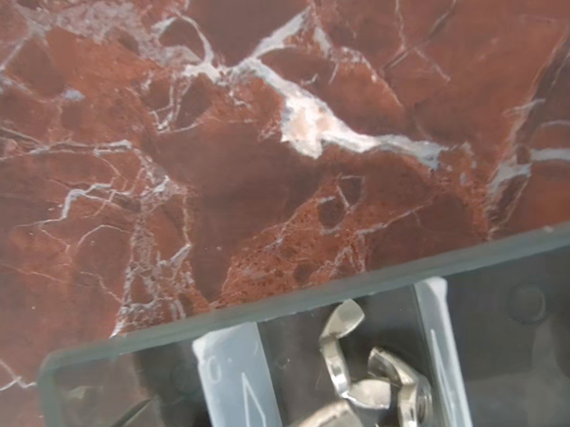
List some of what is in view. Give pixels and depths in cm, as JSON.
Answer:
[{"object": "silver wing nut", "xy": [310, 424], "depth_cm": 9.8}]

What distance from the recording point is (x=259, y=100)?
0.17m

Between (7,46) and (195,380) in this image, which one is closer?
(195,380)

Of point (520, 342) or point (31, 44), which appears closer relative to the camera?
point (520, 342)

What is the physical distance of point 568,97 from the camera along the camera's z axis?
14.6 cm

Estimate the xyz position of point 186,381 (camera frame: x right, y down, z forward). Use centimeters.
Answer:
(-4.4, 7.1, 17.1)

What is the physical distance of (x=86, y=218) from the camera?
0.18 meters

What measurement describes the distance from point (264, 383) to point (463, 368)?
78 millimetres

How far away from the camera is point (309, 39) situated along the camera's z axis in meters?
0.16

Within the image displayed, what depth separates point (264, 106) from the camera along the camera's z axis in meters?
0.17

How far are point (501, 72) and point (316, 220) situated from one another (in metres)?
0.09

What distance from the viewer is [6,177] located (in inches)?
7.46

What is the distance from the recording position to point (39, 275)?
0.609ft

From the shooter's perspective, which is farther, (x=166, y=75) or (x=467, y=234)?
(x=166, y=75)

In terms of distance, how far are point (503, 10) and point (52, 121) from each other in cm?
19.1

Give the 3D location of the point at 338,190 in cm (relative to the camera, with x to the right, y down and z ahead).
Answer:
(2.1, -0.8, 16.0)

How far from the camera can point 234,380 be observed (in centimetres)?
12.0

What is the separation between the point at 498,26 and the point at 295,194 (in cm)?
9.5
